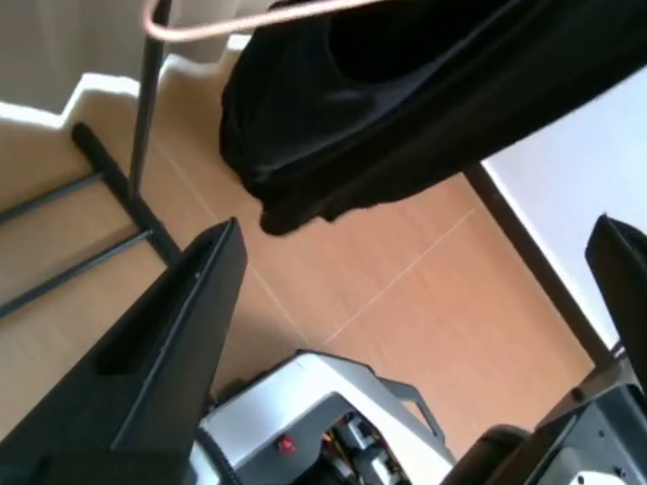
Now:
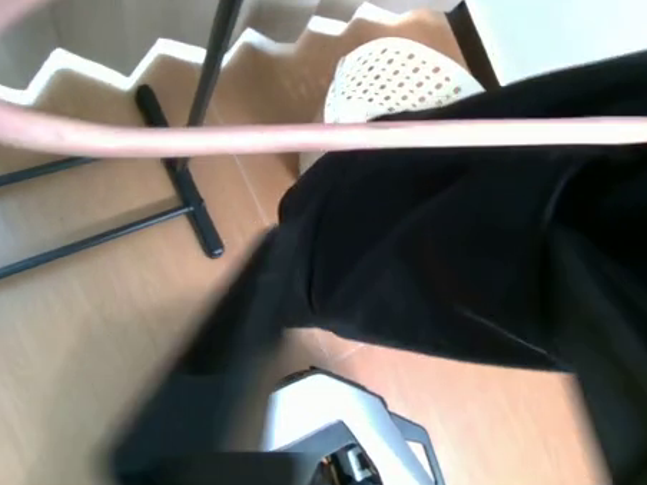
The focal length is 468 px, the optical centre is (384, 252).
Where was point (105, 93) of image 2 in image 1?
[40, 136]
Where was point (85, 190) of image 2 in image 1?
[40, 234]
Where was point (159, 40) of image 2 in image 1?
[84, 76]
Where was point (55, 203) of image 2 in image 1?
[12, 251]
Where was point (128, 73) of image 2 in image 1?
[59, 112]
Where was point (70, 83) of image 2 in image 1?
[2, 132]
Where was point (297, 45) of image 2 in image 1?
[219, 64]
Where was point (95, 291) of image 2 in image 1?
[71, 328]
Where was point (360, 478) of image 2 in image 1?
[364, 446]
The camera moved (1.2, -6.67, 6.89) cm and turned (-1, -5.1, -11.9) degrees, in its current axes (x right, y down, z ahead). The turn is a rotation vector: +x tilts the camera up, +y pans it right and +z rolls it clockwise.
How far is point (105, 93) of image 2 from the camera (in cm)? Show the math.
Same point in image 1: (40, 136)
Lens distortion: small
Corrected for the turn = (40, 136) rotated by (1, 5.1, 11.9) degrees = (128, 73)
Parallax in x = 128 − 105 = 23 px
Pixels from centre = 128 − 384 = -256 px
Depth = (focal length × move right − pixels from centre × move ahead) / parallax = (468 × 1.2 − (-256) × 6.89) / 23 = (561.6 − (-1763.84)) / 23 = 2325.44 / 23 = 101.1 cm
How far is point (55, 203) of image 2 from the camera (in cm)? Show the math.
Same point in image 1: (12, 251)
Lens distortion: small
Corrected for the turn = (12, 251) rotated by (1, 5.1, 11.9) degrees = (83, 175)
Parallax in x = 83 − 55 = 28 px
Pixels from centre = 83 − 384 = -301 px
Depth = (focal length × move right − pixels from centre × move ahead) / parallax = (468 × 1.2 − (-301) × 6.89) / 28 = (561.6 − (-2073.89)) / 28 = 2635.49 / 28 = 94.1 cm
